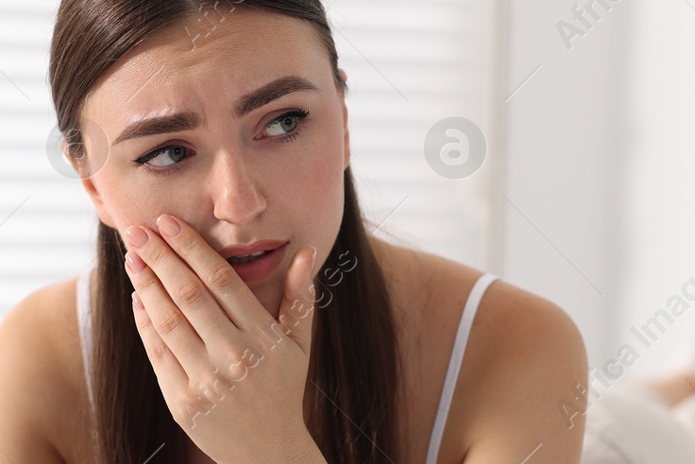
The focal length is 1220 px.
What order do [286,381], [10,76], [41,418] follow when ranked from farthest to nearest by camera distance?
[10,76] → [41,418] → [286,381]

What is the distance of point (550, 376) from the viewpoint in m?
0.95

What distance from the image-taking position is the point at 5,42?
8.45 feet

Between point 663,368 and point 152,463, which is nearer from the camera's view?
point 152,463

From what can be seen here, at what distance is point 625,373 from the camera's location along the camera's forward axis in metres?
2.97

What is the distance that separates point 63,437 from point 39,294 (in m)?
0.13

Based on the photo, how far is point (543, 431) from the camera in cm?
92

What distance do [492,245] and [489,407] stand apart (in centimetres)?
162

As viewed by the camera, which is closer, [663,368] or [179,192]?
[179,192]

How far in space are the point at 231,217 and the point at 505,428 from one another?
273mm

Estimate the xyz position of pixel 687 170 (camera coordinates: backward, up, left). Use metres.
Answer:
(-2.86, 0.14, -0.77)

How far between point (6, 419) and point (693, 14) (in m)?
2.24

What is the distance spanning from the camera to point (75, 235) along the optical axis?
2.67 metres

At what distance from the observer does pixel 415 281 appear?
107 centimetres

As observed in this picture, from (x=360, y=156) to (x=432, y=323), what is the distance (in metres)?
1.89

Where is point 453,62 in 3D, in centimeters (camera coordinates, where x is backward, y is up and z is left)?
(-299, 40, -25)

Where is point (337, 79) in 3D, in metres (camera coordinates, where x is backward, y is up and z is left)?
(-0.98, 0.12, 0.01)

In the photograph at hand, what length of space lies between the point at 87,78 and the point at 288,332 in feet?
0.76

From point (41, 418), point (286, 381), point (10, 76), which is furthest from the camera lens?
point (10, 76)

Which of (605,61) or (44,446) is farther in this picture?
(605,61)

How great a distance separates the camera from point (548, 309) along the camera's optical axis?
3.31 feet

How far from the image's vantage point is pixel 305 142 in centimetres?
87

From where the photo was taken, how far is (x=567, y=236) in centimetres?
301
